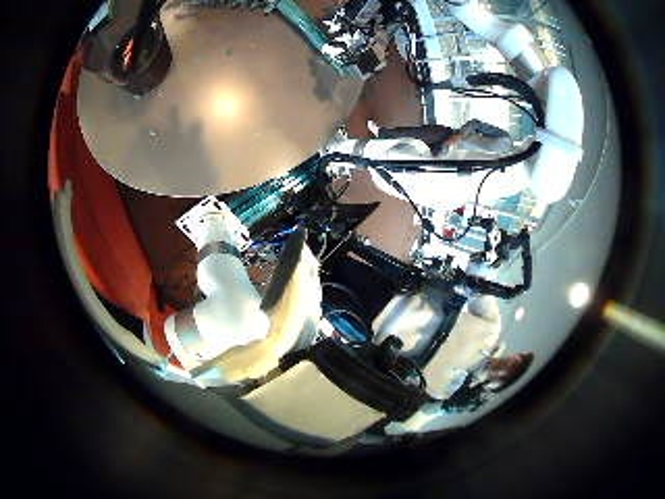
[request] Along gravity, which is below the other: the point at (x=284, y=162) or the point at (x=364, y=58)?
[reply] the point at (x=284, y=162)
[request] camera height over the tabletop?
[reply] about 35.2 cm
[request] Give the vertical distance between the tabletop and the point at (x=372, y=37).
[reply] about 16.1 cm
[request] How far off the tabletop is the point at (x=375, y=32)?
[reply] about 16.5 cm
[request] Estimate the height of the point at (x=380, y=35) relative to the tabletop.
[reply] about 17.1 cm
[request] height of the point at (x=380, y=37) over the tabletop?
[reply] about 17.1 cm
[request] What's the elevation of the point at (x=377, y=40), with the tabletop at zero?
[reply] about 16.9 cm
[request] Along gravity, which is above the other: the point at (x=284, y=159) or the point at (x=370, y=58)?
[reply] the point at (x=370, y=58)
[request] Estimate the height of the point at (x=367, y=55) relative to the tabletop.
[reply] about 16.5 cm
